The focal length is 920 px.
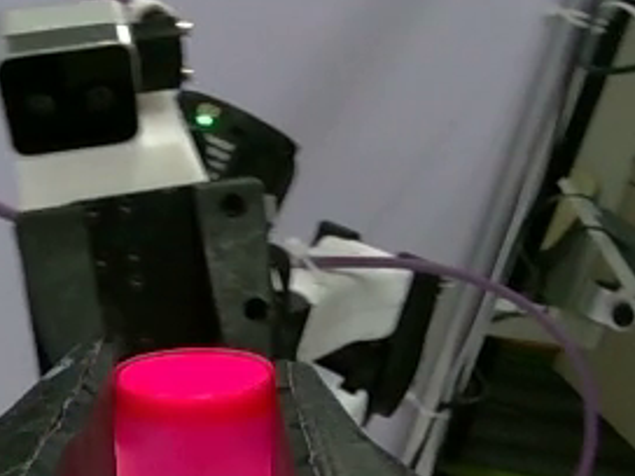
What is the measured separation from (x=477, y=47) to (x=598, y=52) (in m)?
0.092

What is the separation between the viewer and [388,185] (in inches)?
30.38

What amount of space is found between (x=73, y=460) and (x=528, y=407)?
11.929 ft

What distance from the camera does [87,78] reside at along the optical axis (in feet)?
0.879

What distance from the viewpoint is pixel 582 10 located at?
28.95 inches

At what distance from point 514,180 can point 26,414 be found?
0.700 metres

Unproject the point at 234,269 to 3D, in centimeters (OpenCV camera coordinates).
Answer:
(-2.5, 0.9, 26.8)

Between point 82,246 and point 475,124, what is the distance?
0.552m

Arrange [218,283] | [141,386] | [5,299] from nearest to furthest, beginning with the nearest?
[141,386], [218,283], [5,299]

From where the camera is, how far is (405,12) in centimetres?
72.8

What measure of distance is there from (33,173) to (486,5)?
20.99 inches

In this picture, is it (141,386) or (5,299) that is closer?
(141,386)

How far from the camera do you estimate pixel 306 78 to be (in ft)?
2.389

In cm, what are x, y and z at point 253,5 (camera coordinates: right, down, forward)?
(-5.0, -17.6, 70.3)

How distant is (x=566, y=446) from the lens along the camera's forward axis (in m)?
3.324

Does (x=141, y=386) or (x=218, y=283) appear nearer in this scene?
(x=141, y=386)

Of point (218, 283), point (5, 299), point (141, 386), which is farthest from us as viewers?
point (5, 299)

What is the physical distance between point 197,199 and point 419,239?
533mm

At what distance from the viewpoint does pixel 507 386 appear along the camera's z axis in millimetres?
3728

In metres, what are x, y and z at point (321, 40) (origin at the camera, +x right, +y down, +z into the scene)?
(0.001, -0.152, 0.722)

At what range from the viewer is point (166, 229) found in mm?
279

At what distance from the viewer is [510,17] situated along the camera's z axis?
0.746 m
